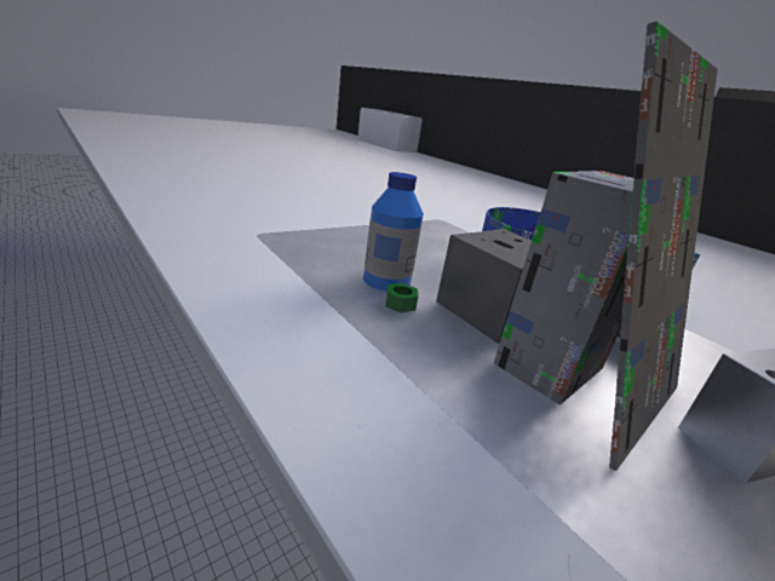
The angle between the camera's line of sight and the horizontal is 26 deg.
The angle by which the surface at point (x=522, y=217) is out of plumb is 0 deg.
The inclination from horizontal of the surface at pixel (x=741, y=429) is 90 deg.
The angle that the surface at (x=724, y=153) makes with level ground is 90 deg.
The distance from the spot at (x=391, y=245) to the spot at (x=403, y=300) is 6 cm.
